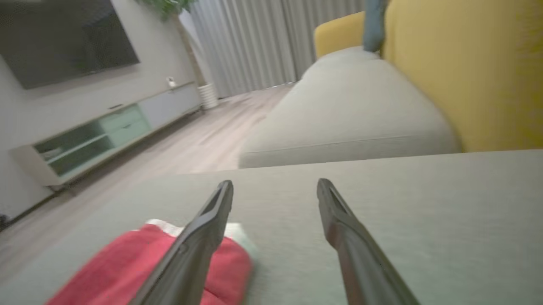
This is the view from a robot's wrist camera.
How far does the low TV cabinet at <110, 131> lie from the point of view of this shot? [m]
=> 1.950 m
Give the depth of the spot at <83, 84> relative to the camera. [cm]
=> 201.1 cm
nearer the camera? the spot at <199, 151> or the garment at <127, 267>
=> the garment at <127, 267>
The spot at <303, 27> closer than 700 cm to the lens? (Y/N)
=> Y
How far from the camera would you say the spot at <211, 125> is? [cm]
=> 247.3 cm
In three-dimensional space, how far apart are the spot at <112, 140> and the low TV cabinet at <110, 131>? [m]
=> 0.080 m
